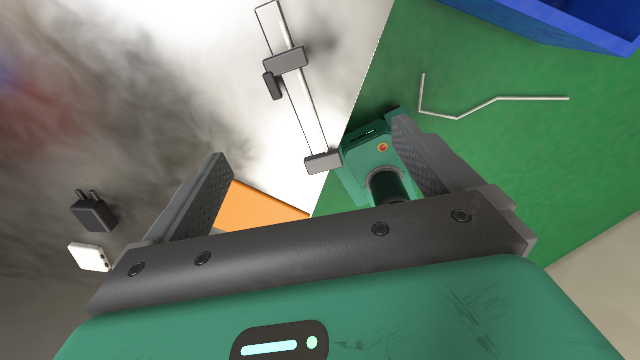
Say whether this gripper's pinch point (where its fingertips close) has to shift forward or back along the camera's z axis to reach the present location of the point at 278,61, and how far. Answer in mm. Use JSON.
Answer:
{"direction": "forward", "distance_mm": 120}

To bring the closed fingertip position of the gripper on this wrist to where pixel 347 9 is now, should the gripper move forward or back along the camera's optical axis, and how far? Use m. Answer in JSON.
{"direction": "forward", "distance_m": 0.107}

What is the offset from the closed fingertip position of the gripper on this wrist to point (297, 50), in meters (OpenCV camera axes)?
(-0.018, -0.130, 0.113)

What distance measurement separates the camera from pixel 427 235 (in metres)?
0.056

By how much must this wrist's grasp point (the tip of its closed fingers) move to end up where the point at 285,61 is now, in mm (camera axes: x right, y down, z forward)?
(-33, -121, 120)

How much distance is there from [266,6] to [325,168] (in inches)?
8.66

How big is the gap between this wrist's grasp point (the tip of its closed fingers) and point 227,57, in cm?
22.0

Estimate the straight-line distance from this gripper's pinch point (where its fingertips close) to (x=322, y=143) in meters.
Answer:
0.202

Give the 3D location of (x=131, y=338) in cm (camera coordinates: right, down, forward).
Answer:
(-4.1, 3.5, 4.9)

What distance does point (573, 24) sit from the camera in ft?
2.162

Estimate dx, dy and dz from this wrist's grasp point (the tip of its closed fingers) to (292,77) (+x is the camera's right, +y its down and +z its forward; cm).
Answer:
(-2.8, -11.2, 14.4)

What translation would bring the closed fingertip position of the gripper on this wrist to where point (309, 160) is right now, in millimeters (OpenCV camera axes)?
(-8, -9, 207)

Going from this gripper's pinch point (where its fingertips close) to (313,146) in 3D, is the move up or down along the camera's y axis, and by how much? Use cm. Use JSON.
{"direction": "up", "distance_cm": 3.1}

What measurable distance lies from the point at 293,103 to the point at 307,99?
0.071 feet

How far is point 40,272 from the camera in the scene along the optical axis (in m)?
0.587

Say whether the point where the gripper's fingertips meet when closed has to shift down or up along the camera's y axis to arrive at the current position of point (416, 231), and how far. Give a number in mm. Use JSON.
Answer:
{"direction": "down", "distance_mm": 35}

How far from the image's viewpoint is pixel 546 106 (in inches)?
47.02

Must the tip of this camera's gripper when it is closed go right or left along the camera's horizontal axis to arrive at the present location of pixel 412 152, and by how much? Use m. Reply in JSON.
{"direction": "right", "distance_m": 0.054}

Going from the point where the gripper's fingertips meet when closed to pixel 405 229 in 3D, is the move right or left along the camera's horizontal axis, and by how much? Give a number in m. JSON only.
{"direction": "right", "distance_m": 0.030}
